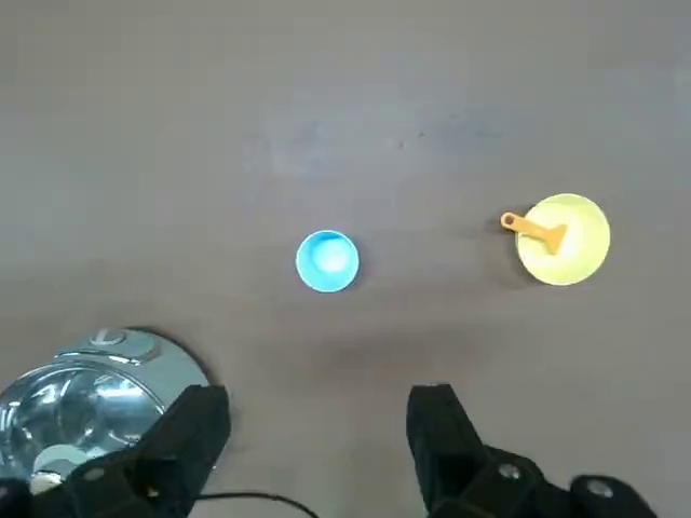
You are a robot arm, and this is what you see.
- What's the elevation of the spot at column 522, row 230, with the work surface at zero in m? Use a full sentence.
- Relative to the work surface, the height of the spot at column 522, row 230 is 0.043 metres.
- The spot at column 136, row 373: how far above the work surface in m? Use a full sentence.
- The spot at column 136, row 373 is 0.112 metres above the work surface.
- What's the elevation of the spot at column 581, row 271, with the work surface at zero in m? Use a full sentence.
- Measured up from the work surface, the spot at column 581, row 271 is at 0.036 metres.
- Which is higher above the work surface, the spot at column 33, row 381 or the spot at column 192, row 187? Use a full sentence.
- The one that's higher is the spot at column 33, row 381.
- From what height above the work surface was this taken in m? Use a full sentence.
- The camera is 0.589 metres above the work surface.
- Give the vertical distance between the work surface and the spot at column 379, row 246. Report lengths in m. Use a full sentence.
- Relative to the work surface, the height of the spot at column 379, row 246 is 0.000 metres.
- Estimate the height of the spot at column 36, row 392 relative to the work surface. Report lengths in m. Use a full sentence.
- Relative to the work surface, the height of the spot at column 36, row 392 is 0.108 metres.
